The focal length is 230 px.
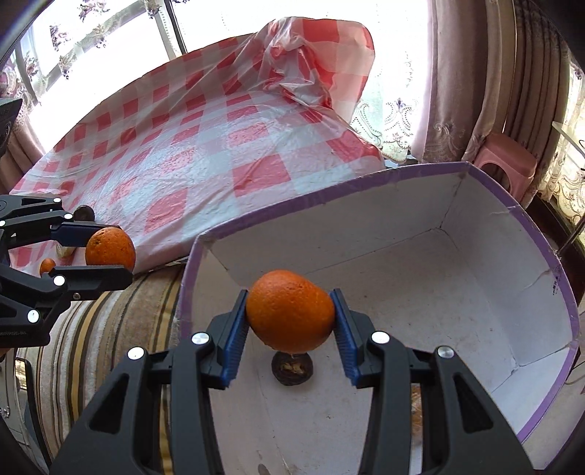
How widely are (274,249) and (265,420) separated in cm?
18.0

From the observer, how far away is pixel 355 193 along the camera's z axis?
196 millimetres

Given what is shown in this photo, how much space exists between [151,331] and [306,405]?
0.525ft

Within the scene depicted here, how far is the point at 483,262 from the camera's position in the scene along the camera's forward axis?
0.204 metres

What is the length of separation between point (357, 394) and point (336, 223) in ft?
0.575

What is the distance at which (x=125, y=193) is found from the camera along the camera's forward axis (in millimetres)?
277

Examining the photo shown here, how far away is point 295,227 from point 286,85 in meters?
0.284

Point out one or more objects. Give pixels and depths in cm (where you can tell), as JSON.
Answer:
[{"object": "small orange", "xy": [48, 265]}, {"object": "box", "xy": [329, 190], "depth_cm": 18.8}, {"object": "dark fruit", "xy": [291, 367], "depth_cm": 18.7}]

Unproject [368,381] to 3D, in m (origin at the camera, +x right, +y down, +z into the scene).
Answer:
(0.026, 0.049, 0.064)

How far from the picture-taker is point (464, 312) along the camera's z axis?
0.653 feet

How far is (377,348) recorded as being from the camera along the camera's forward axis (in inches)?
2.77

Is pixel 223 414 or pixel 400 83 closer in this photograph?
pixel 223 414

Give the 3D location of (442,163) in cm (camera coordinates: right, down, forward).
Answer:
(15.8, -8.0, 18.7)

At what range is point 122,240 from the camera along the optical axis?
0.112m

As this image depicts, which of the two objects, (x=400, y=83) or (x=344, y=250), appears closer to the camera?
(x=344, y=250)

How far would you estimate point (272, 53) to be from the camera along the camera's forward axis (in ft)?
1.049

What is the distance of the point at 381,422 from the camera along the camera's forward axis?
41 millimetres

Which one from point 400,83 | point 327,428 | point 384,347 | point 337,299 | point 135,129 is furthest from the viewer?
point 400,83
